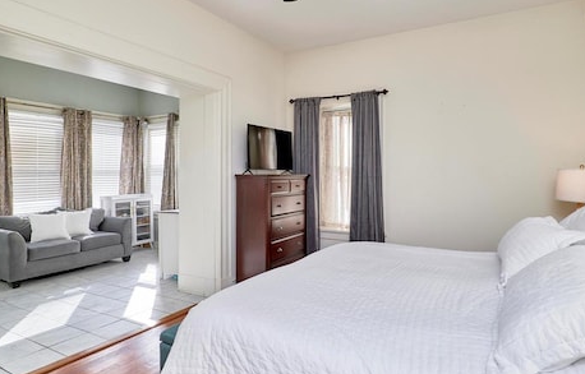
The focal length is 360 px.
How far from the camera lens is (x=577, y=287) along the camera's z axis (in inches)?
41.2

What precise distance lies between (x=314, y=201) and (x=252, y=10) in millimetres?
2173

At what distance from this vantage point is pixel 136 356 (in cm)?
255

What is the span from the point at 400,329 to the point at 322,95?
3497mm

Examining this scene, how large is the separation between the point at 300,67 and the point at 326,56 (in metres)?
0.38

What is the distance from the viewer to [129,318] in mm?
3206

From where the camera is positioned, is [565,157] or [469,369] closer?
[469,369]

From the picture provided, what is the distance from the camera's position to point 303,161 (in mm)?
4419

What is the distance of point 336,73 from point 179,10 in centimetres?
187

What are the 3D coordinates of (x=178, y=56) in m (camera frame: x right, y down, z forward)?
(-1.00, -1.16, 3.21)

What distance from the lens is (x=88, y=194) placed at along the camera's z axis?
19.4 feet

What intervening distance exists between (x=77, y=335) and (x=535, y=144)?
4200mm

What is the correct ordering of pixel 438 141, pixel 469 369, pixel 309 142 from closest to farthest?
pixel 469 369 → pixel 438 141 → pixel 309 142

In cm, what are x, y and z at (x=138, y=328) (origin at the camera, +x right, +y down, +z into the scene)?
(-121, 112, 300)

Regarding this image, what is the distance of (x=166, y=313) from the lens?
131 inches

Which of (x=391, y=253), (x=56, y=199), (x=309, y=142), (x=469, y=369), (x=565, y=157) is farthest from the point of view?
(x=56, y=199)

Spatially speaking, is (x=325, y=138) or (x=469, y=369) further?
(x=325, y=138)

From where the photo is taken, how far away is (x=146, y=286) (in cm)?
412

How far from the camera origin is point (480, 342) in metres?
1.16

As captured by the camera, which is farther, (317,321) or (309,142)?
(309,142)

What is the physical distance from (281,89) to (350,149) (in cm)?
122

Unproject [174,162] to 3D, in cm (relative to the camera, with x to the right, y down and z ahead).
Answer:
(-201, -43, 629)

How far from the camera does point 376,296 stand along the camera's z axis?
1.60m
